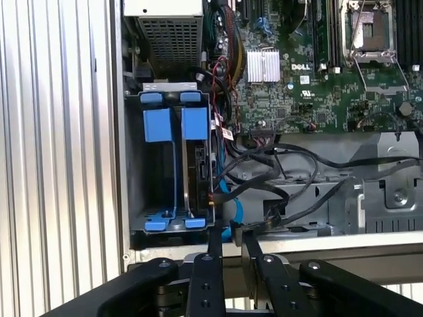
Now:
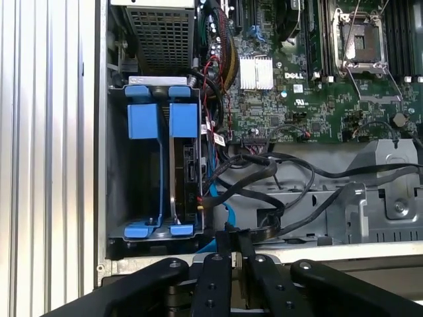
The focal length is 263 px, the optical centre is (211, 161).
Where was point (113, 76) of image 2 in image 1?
[127, 80]
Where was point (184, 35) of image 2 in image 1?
[192, 35]
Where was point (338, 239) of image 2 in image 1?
[338, 227]
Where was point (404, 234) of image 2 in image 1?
[402, 221]
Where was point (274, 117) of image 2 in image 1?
[281, 108]
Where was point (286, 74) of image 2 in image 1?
[293, 65]
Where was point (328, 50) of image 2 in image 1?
[335, 40]
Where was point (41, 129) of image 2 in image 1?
[60, 125]
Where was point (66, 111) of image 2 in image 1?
[82, 107]
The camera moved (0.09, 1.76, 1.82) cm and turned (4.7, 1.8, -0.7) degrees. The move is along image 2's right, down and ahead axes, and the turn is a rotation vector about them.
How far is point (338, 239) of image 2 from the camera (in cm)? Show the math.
In image 1: (338, 227)
Lens distortion: small
Without the rotation = (338, 227) rotated by (-4.7, -1.8, 0.7) degrees = (330, 251)
Parallax in y = 251 - 239 = 12 px
Pixels from centre = 251 - 161 = 90 px
Depth = (focal length · move down - pixels from centre · move ahead) / parallax = (263 · 1.76 - 90 · 1.82) / 12 = (462.88 - 163.8) / 12 = 299.08 / 12 = 24.9 cm
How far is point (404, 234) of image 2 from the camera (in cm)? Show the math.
In image 1: (402, 221)
Lens distortion: small
Without the rotation = (402, 221) rotated by (-4.7, -1.8, 0.7) degrees = (393, 245)
Parallax in x = 393 - 404 = -11 px
Pixels from centre = 393 - 211 = 182 px
Depth = (focal length · move right - pixels from centre · move ahead) / parallax = (263 · 0.09 - 182 · 1.82) / (-11) = (23.67 - 331.24) / (-11) = -307.57 / (-11) = 28.0 cm
